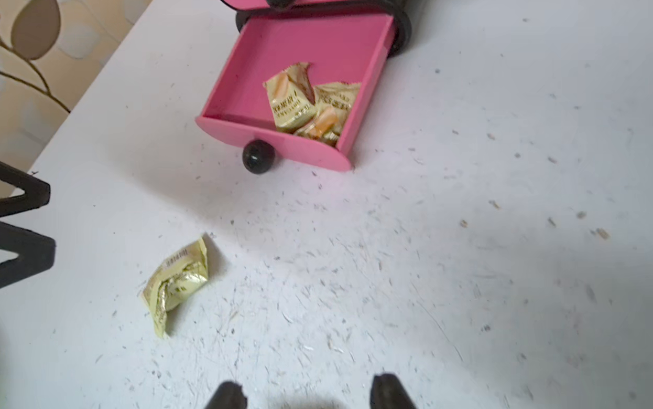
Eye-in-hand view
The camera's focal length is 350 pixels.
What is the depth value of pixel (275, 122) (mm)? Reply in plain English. It's roughly 337 mm from the lens.
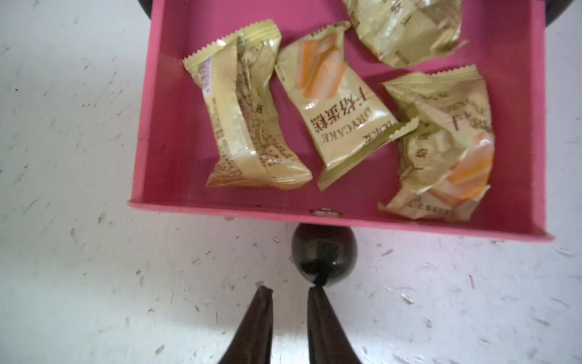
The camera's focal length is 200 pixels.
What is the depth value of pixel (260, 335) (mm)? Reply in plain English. It's roughly 72 mm from the lens.
